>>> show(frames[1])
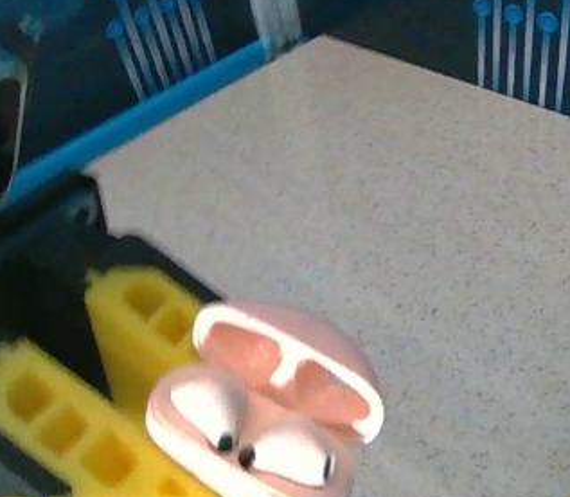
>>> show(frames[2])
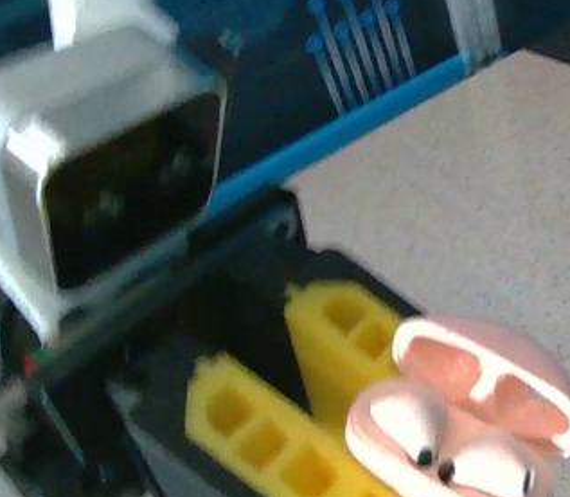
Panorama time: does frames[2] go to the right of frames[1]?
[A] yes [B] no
[B] no

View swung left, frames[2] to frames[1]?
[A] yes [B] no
[B] no

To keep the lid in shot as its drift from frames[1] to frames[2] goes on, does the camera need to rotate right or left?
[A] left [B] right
[B] right

